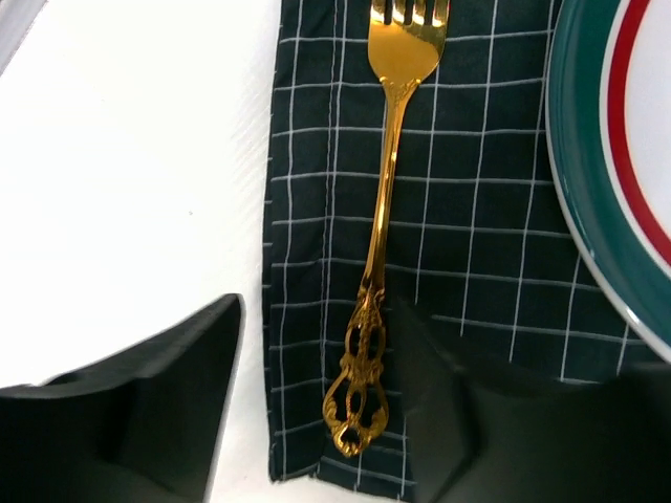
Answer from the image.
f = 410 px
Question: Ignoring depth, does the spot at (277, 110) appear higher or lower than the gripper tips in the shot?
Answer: higher

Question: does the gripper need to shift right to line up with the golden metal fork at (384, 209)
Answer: yep

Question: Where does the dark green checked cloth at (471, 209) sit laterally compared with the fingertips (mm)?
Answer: 52 mm to the right

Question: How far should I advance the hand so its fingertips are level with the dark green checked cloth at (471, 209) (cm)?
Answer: 1.8 cm

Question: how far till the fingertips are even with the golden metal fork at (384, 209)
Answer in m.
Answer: 0.022 m

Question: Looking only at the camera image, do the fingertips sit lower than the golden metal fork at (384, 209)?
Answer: yep

